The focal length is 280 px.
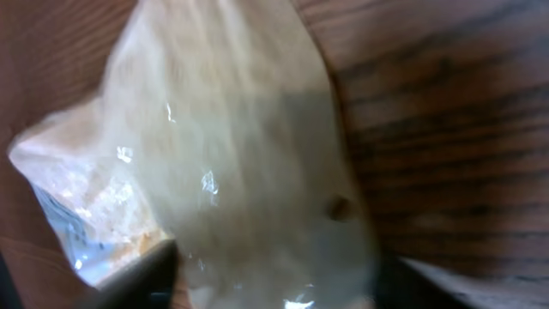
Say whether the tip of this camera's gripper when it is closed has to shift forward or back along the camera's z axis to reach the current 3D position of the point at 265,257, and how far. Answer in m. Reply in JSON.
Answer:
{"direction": "forward", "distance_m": 0.019}

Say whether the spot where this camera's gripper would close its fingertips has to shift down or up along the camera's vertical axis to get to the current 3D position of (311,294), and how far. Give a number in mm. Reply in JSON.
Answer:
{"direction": "down", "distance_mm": 22}

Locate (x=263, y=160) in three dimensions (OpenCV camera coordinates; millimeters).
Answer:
(-3, 3, 108)

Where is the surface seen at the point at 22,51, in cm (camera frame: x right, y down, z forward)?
(-18.2, -7.5, 20.2)

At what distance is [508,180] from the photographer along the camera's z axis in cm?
7.9

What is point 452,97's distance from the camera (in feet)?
0.264

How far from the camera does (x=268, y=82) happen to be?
104mm

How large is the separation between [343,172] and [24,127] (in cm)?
26.9

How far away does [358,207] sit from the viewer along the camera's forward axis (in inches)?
3.99

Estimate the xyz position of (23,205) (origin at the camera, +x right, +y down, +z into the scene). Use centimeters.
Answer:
(-24.9, 5.2, 27.6)

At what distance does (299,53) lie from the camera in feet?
0.324

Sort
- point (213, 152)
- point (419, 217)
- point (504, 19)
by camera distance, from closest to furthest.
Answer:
1. point (504, 19)
2. point (419, 217)
3. point (213, 152)

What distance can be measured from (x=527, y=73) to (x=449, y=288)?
71 millimetres

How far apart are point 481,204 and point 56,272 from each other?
355 millimetres

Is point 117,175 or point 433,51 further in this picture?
point 117,175

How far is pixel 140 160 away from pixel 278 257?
3.06 inches

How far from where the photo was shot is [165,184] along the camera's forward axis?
127mm

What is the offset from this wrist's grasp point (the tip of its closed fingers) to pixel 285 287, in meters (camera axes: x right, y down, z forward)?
(0.006, 0.021, 0.019)

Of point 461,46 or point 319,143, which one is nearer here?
point 461,46

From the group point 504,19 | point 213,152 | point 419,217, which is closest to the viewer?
point 504,19

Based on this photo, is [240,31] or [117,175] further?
[117,175]

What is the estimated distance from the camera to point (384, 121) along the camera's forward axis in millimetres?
91

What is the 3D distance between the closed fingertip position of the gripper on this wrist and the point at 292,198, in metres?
0.022

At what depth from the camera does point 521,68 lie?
7.2cm

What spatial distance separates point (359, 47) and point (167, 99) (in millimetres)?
83

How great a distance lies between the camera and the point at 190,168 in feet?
0.398

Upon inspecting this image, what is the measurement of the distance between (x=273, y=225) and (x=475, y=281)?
70 mm
